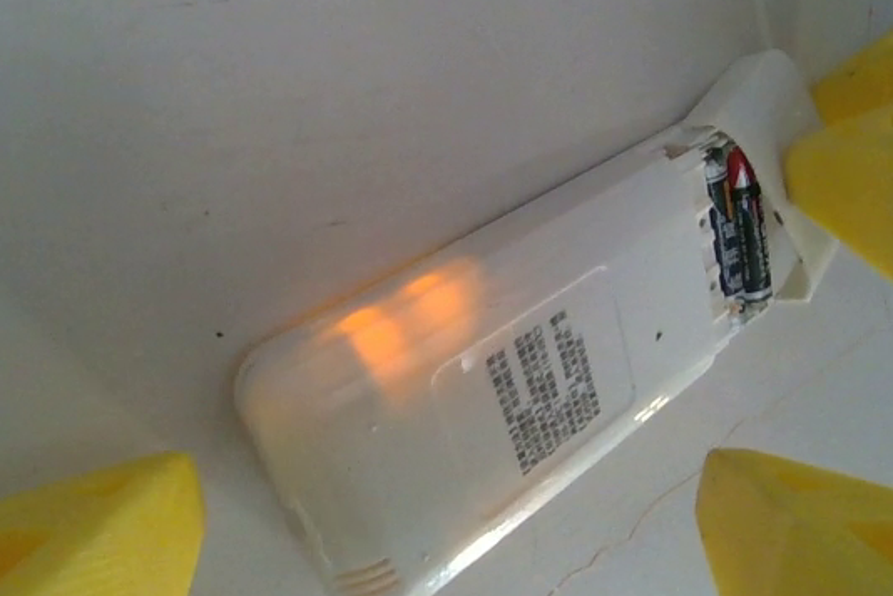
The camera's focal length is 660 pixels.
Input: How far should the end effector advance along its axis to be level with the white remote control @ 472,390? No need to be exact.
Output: Approx. 0.02 meters.
